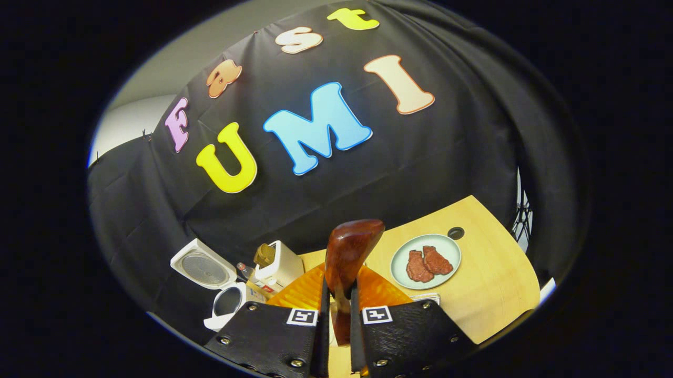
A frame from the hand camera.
The photo places the surface at <340, 205> at a depth of 698 mm.
The photo places the surface at <432, 144> at a depth of 537 mm.
The photo places the surface at <422, 273> at a depth of 353 mm.
